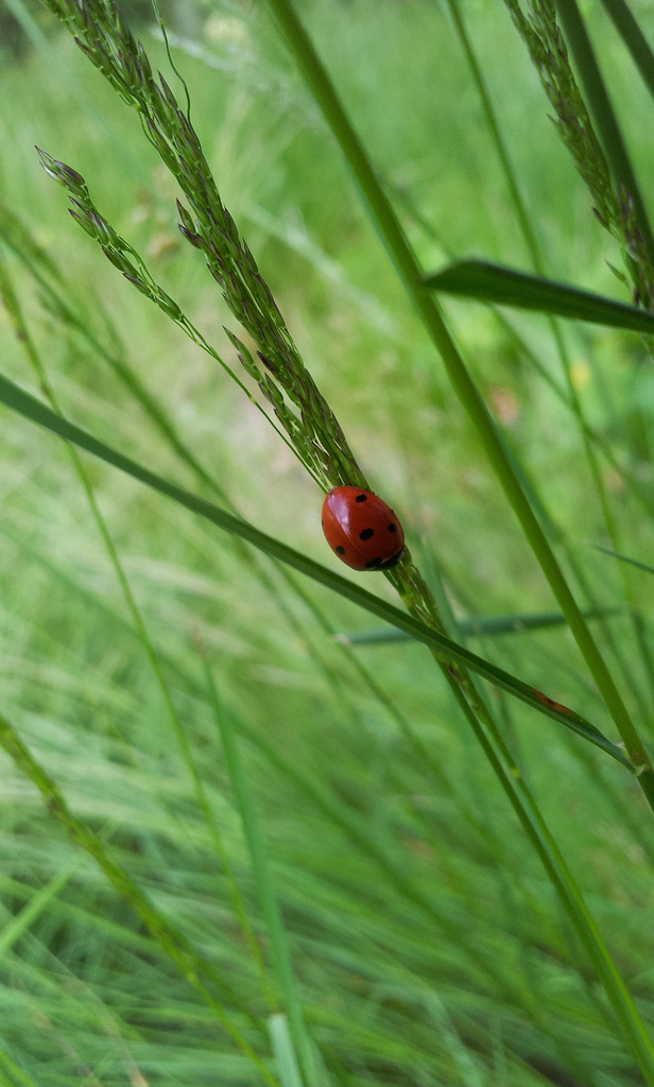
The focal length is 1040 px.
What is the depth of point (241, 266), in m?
0.052
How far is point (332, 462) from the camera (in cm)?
5.6
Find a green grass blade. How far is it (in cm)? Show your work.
Location: (480, 627)
Opposite edges: (337, 636), (621, 609)
Size in the image = √((621 − 337)² + (636 − 609)²) = 285 px
Actual size ≈ 2.3 cm
Distance from the camera = focal length × actual size ÷ size in the image = 1040 × 2.3 ÷ 285 = 8.4 cm
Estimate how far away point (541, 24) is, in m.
0.060
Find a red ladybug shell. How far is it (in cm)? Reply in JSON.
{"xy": [362, 529], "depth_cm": 7.3}
